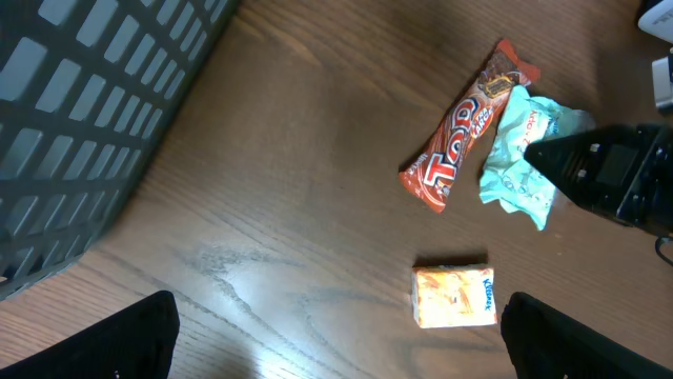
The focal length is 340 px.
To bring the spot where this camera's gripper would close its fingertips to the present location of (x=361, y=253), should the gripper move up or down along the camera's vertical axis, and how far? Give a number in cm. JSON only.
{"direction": "down", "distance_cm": 2.7}

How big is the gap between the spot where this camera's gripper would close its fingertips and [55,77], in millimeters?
165

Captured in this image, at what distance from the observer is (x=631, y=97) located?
0.35m

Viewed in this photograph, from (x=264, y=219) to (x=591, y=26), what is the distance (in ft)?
1.28

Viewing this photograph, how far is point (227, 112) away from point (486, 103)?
9.60 inches

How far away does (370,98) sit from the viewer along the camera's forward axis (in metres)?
0.34

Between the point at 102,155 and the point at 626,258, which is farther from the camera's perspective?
the point at 626,258

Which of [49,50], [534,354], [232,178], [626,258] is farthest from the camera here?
[626,258]

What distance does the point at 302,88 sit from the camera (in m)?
0.33

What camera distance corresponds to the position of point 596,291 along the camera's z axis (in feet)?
1.15

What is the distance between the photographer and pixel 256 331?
0.33 meters

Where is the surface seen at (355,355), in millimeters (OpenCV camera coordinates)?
(16, 160, 331)

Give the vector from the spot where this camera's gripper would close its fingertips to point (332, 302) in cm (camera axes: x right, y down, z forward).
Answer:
(-0.5, 7.4, 23.5)

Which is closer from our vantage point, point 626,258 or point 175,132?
point 175,132

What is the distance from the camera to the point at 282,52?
0.33 m

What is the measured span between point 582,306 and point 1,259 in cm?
46.8

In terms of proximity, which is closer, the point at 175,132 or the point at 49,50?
the point at 49,50

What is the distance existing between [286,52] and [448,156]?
0.600ft

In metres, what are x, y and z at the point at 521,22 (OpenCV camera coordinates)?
(0.186, -0.172, 0.346)

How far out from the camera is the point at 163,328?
0.301 feet

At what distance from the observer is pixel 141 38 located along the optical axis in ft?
0.66

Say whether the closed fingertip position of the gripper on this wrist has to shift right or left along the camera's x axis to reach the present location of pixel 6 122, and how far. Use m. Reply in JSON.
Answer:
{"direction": "left", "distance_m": 0.137}

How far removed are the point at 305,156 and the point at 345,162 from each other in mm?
39

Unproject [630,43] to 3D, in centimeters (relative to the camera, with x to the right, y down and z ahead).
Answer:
(30.5, -15.4, 35.4)

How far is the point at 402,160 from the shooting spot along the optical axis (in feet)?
1.10

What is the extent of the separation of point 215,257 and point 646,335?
0.45 metres

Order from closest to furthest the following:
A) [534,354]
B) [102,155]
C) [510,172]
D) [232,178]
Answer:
[534,354] → [102,155] → [510,172] → [232,178]
